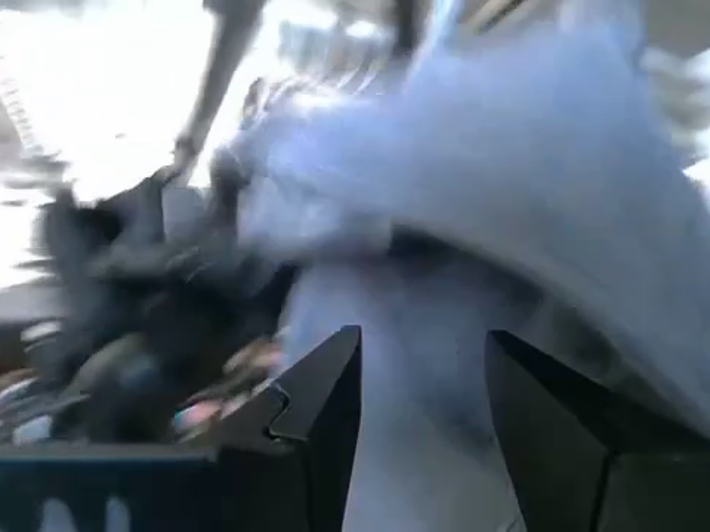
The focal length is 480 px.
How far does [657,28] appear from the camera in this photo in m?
2.64

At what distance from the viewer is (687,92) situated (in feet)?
8.81

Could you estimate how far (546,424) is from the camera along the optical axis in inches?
2.91

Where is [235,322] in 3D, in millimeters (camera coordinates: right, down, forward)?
(-59, 28, 242)

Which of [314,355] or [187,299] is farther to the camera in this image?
[187,299]

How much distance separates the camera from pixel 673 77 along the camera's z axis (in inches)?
102.79

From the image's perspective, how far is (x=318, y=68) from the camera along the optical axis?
2.26 m

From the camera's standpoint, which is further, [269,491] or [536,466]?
[536,466]

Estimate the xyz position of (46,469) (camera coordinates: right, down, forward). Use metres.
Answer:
(-0.022, 0.014, 0.035)

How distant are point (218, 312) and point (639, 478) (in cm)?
21.1

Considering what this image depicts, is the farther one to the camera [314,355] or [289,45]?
[289,45]

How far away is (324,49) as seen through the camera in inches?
87.99

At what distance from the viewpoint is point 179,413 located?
0.26 m

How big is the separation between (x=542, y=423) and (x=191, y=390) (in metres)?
0.22

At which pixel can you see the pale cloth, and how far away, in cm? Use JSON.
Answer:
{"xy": [506, 222], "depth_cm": 9.8}

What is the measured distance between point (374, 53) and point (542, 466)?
247.3 centimetres

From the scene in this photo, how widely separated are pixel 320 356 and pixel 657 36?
346.0 cm

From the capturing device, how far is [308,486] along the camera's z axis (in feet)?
0.19
